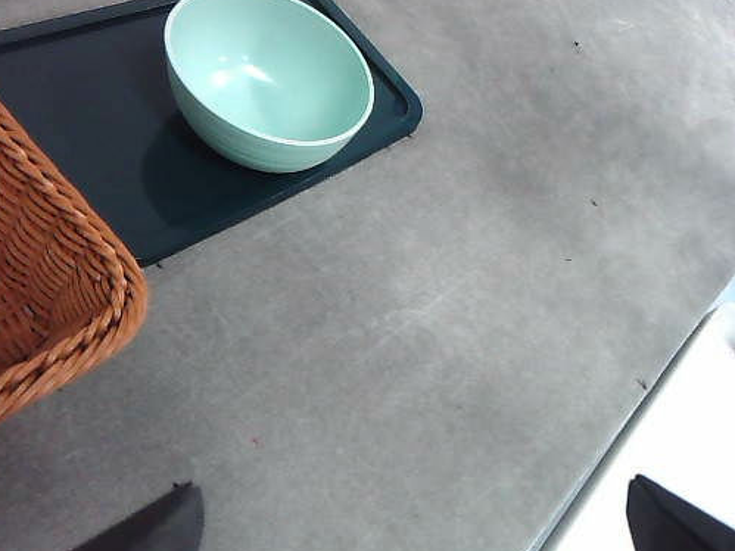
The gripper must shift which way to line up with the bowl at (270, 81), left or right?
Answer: Left
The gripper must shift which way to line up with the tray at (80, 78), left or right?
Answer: Left
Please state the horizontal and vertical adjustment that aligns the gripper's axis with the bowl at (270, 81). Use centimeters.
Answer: Left 9.9 centimeters; up 7.4 centimeters
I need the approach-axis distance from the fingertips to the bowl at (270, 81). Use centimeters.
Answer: 37.2 centimeters
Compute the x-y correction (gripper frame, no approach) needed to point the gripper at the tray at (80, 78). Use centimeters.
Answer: Left 19.9 centimeters; up 7.5 centimeters
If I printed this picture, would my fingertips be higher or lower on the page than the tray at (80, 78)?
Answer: Lower
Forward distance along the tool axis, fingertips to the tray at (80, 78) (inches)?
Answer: 12.5 inches
